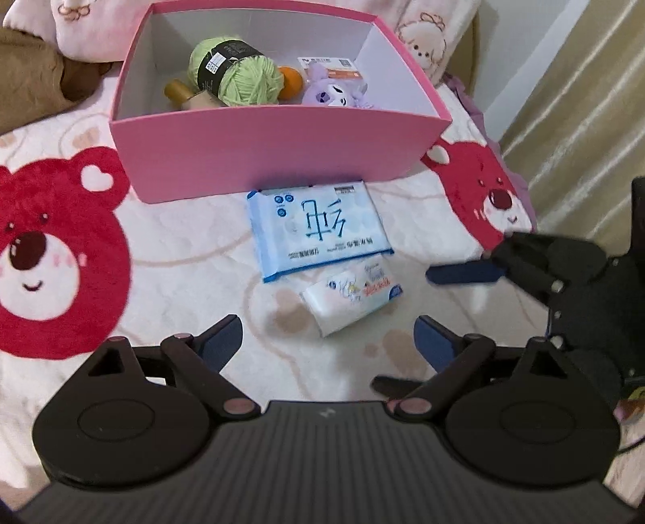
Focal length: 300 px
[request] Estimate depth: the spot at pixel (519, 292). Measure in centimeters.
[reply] About 34.2 cm
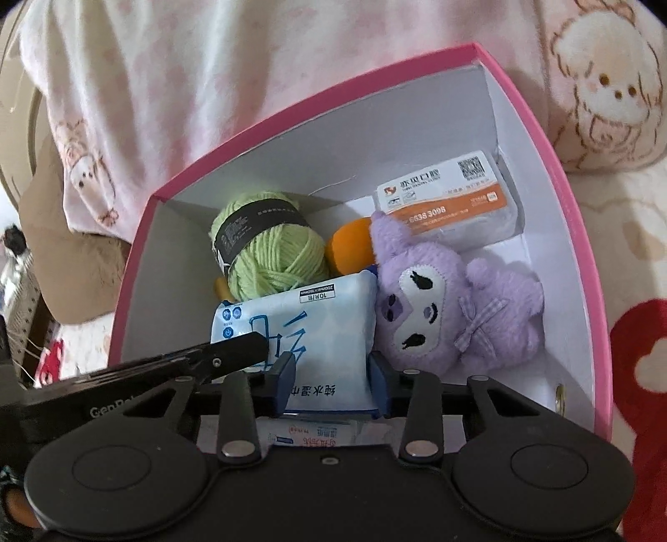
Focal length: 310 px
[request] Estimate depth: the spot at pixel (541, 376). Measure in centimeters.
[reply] About 14.8 cm
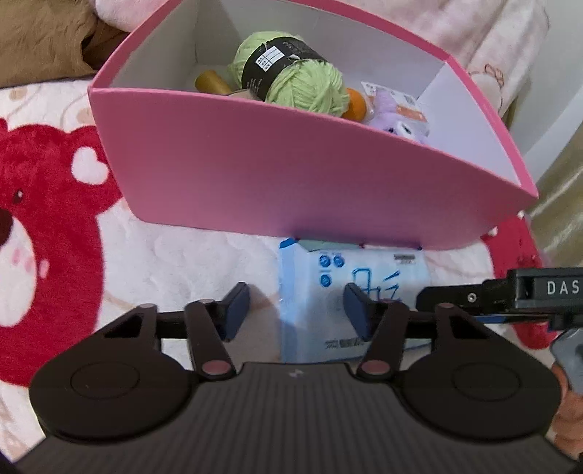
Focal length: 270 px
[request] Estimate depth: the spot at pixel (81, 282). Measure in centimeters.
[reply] About 12.9 cm
